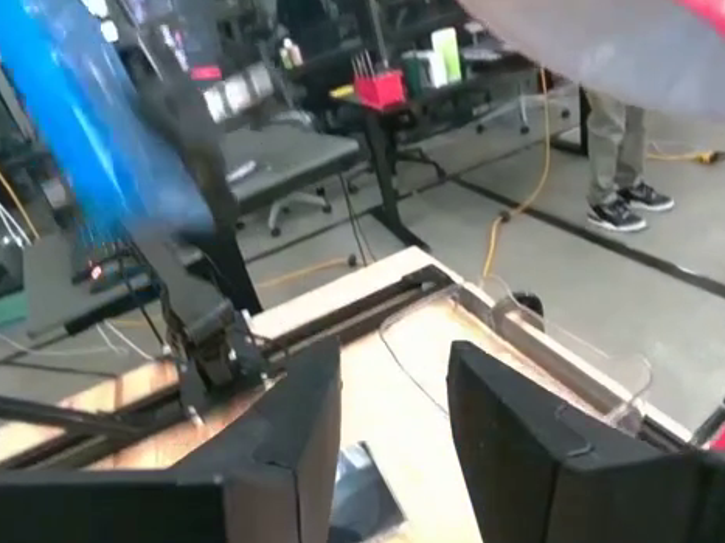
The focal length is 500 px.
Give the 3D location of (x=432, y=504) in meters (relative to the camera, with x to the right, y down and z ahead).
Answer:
(0.070, 0.234, 0.503)

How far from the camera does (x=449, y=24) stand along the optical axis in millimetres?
2681

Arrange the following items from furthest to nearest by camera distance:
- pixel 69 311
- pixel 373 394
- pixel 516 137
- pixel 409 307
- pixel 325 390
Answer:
pixel 516 137 > pixel 69 311 > pixel 409 307 > pixel 373 394 > pixel 325 390

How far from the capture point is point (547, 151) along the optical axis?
3.605 m

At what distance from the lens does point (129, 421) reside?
2.224ft

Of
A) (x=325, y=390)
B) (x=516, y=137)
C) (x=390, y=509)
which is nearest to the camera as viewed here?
(x=325, y=390)

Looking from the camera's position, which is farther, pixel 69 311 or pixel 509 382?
pixel 69 311

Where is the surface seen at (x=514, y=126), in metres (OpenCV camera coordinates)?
(1.249, -1.194, 4.163)

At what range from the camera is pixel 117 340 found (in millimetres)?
2658

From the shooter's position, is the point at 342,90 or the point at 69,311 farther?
the point at 342,90

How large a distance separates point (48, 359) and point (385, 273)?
100.23 inches

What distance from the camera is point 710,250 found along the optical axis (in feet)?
7.262

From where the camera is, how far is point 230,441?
0.062 metres

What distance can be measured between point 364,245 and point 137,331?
1.388 m

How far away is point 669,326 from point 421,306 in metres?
1.518

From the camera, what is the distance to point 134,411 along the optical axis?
707 millimetres

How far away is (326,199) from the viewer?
3854 millimetres

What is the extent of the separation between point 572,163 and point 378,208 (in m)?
1.306

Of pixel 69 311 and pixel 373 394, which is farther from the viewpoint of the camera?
pixel 69 311

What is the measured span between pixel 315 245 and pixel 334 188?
0.871m

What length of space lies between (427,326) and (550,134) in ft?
11.177

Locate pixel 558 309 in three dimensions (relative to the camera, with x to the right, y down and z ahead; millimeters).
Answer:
(818, 159, 2123)

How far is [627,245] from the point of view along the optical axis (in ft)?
7.854
